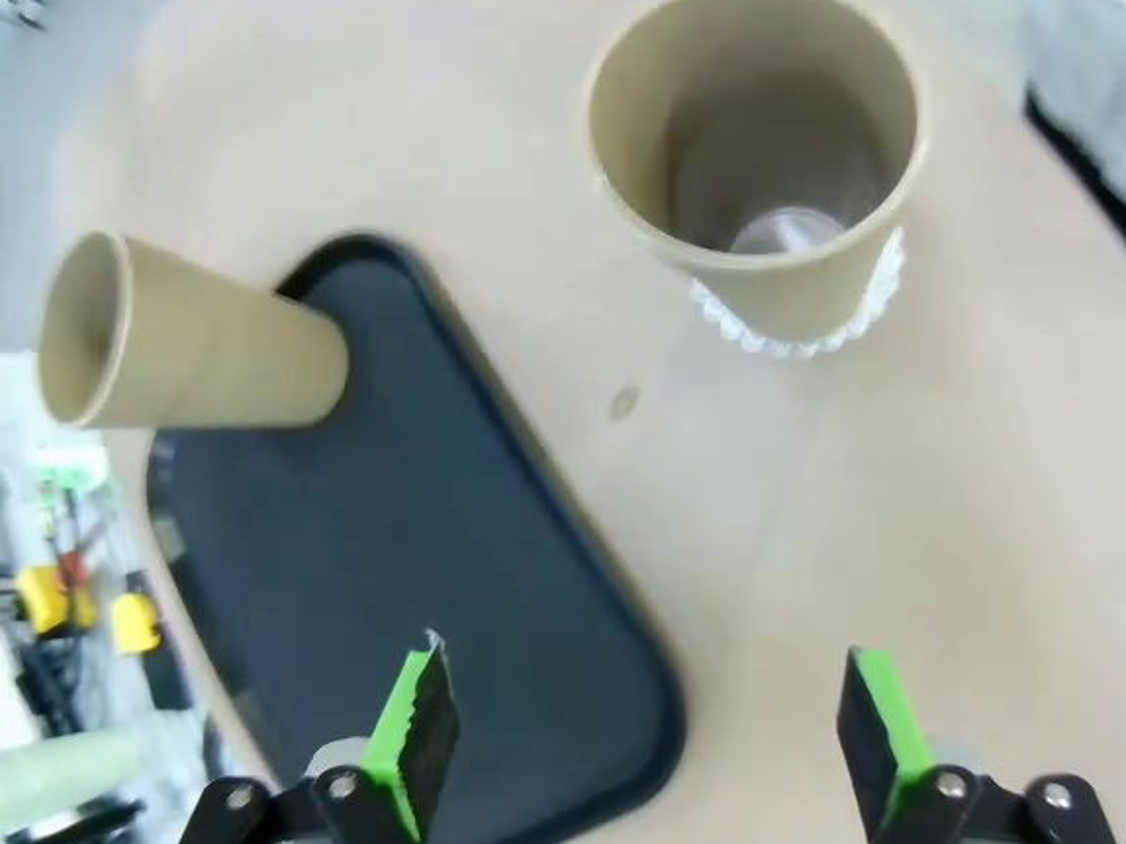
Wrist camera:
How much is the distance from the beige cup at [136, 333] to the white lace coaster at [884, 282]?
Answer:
The distance of the beige cup at [136, 333] from the white lace coaster at [884, 282] is about 30.4 cm.
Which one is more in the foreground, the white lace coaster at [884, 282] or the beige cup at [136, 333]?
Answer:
Depth-wise, of the white lace coaster at [884, 282] and the beige cup at [136, 333], the nearer is the beige cup.
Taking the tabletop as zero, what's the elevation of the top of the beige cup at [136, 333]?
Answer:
Measured up from the tabletop, the highest point of the beige cup at [136, 333] is at 16.1 cm.
